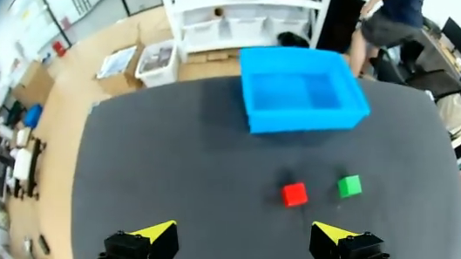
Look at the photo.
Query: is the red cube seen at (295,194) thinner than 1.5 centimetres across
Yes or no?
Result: No.
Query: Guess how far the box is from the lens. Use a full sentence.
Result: From the lens, the box is about 36.0 centimetres away.
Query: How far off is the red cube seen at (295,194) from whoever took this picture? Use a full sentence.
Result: The depth at the red cube seen at (295,194) is 26.4 centimetres.
